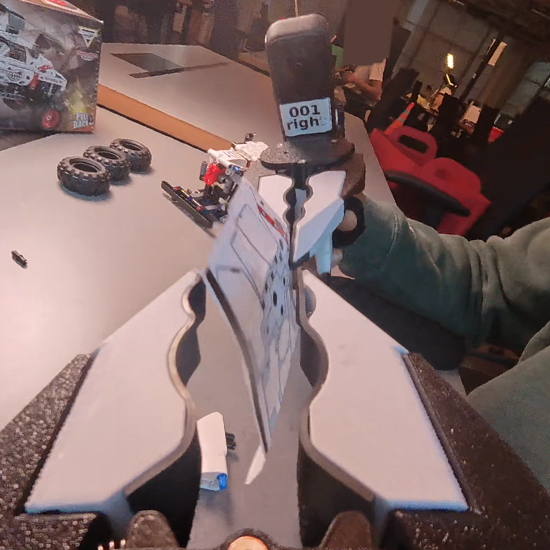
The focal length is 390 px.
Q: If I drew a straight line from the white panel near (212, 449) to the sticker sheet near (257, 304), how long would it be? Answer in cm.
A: It's about 12.7 cm.
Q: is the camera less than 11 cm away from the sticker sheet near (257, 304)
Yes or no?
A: No
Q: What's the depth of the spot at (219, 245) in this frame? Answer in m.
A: The spot at (219, 245) sits about 0.144 m away.
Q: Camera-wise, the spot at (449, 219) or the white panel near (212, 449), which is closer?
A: I'd say the white panel near (212, 449).
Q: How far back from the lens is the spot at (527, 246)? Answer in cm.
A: 44.2 cm or so.
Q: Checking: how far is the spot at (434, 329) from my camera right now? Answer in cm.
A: Roughly 45.3 cm.
